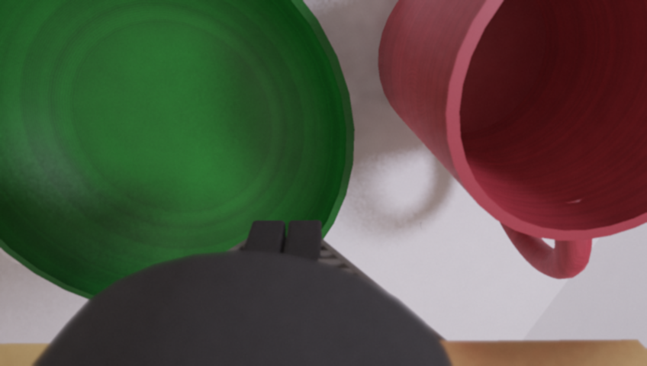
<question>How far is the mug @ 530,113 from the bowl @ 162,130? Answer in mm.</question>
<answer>around 160 mm</answer>
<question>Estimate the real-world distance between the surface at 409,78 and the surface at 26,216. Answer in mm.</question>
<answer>around 165 mm</answer>
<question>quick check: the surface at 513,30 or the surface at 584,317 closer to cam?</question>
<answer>the surface at 513,30</answer>
